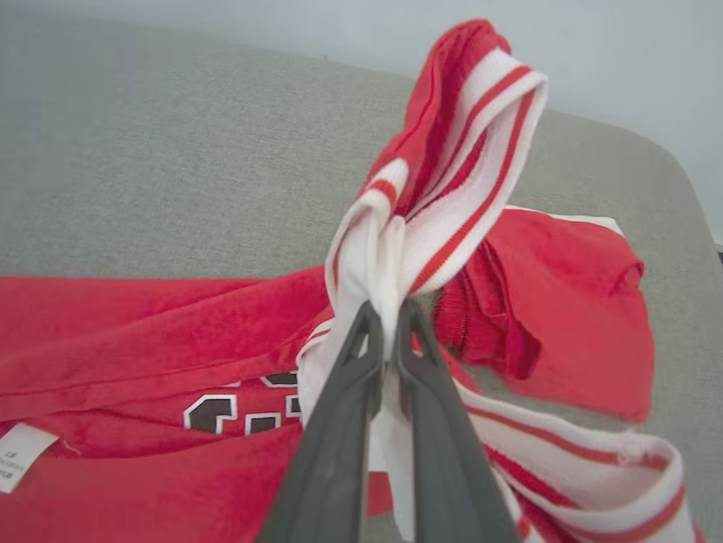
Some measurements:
> Could you estimate how far the spot at column 96, row 200 is from the camera? Tell me briefly.
Depth: 10.4 inches.
> From the viewpoint of this shot, is the spot at column 209, row 493 under 10 inches away?
Yes
> What is the Euclidean distance between the spot at column 300, row 99 and the spot at column 261, row 103? Tell me briefly.
Approximately 1.3 inches.
> Find the real distance, not the image one, between the spot at column 425, row 35 and the spot at column 209, row 493. Tell me briefly.
Straight line: 20.5 inches.
> What's the z-distance of the spot at column 261, row 103 from the camera? Tell me briefly.
Its depth is about 12.9 inches.
